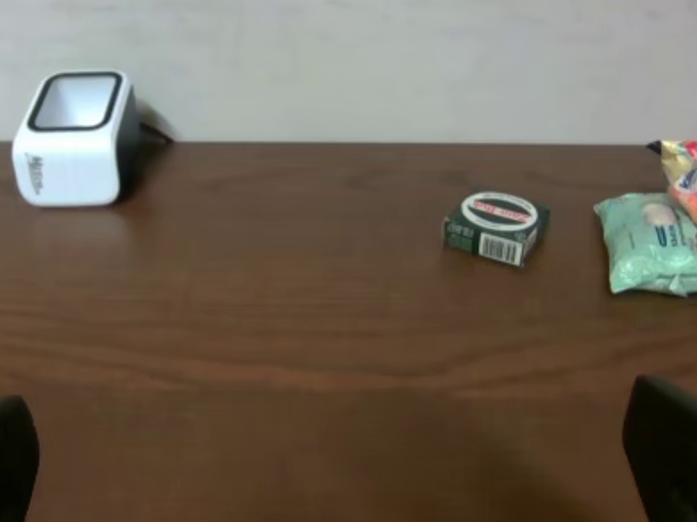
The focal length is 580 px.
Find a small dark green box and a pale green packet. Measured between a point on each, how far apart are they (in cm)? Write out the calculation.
Small dark green box: at (494, 227), depth ≈ 42.6 cm
Pale green packet: at (662, 260), depth ≈ 37.7 cm
Difference in the image plane ≈ 9.8 cm
Depth difference = 42.6 - 37.7 = 4.9 cm
Straight-line distance = sqrt(difference in the image plane^2 + depth difference^2) = sqrt(9.8^2 + 4.9^2) = 11.0 cm
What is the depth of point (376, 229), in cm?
47.2
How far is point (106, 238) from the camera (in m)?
0.469
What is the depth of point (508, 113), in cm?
59.9
